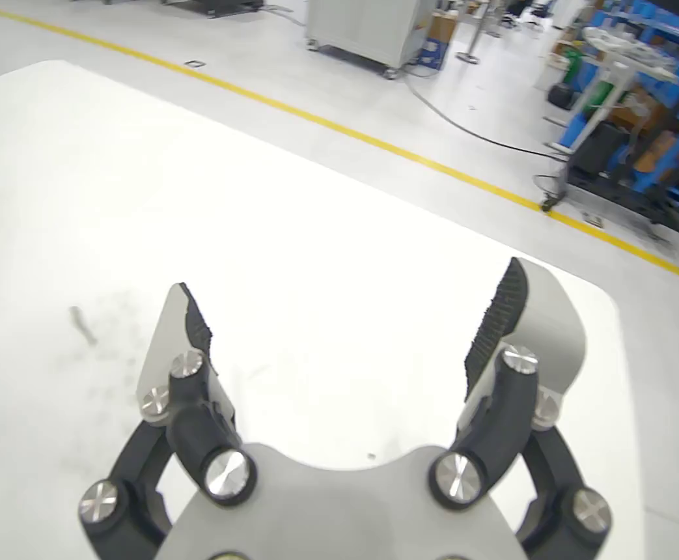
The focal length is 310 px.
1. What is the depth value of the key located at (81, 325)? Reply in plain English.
The distance from the camera to the key located at (81, 325) is 0.247 m.
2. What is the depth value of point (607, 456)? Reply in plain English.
The distance from the camera to point (607, 456) is 0.262 m.
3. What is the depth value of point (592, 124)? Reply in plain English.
The distance from the camera to point (592, 124) is 2.039 m.
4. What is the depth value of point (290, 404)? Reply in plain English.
The distance from the camera to point (290, 404) is 0.243 m.
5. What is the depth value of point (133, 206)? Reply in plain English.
The distance from the camera to point (133, 206) is 0.335 m.
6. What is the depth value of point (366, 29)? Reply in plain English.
The distance from the camera to point (366, 29) is 2.512 m.
